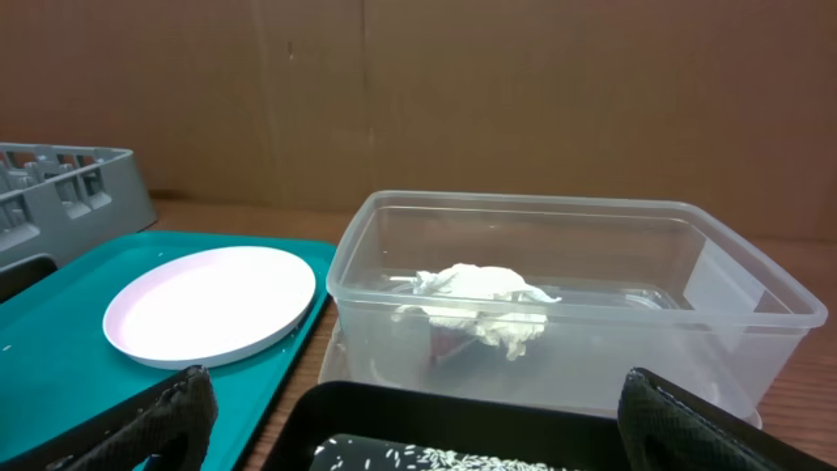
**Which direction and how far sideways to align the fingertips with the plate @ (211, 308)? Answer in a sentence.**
Seen from the wrist camera, the plate is offset from the fingertips by 200 millimetres left.

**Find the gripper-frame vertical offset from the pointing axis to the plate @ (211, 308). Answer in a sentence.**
The TCP, moving up or down in the gripper's own frame to center on the plate @ (211, 308), needs to go 166 millimetres down.

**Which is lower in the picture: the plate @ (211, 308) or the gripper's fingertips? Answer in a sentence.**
The gripper's fingertips are lower in the picture.

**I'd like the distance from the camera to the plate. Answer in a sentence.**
From the lens, the plate is about 412 millimetres away.

